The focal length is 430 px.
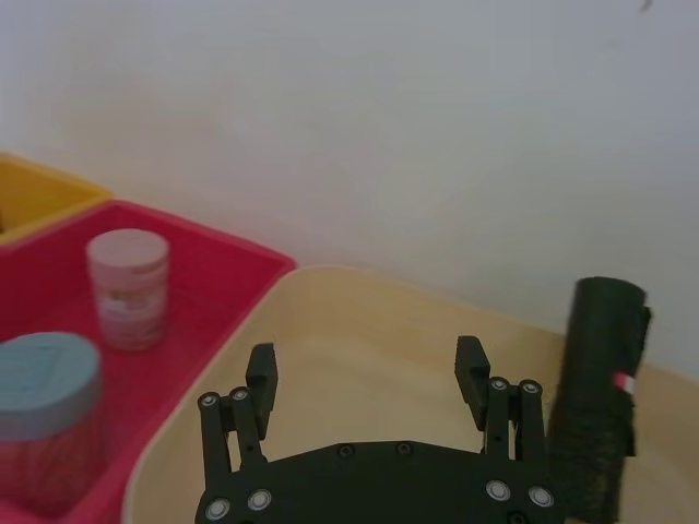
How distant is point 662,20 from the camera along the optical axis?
27.0 centimetres

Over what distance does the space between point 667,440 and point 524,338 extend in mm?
132

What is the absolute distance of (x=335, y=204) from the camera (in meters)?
0.404

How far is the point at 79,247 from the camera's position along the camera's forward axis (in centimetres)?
33.6

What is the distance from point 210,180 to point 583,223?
1.121 ft

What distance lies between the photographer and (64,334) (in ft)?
0.701

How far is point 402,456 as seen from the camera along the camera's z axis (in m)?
0.111

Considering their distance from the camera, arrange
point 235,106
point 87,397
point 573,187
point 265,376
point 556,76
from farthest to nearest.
point 235,106
point 573,187
point 556,76
point 87,397
point 265,376

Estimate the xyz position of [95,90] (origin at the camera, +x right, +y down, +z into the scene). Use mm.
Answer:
(-248, -167, 413)

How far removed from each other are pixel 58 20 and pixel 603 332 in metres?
0.526

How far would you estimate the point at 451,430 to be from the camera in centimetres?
33.0

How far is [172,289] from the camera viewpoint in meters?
0.378

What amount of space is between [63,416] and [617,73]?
0.383m

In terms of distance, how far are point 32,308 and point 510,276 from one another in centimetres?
38.5

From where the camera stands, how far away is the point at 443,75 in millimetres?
325

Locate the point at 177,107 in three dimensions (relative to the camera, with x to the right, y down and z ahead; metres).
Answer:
(-0.163, -0.144, 0.399)

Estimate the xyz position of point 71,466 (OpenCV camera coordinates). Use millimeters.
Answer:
(-135, 99, 204)

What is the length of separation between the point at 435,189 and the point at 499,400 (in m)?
0.252

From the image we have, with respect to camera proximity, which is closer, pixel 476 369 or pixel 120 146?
pixel 476 369

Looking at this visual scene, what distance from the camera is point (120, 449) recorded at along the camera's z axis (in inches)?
10.23

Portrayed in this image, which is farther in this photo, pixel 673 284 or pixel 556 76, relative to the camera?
pixel 673 284

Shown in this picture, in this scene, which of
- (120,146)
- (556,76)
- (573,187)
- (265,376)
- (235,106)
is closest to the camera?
(265,376)

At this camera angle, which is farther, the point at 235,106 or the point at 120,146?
the point at 120,146
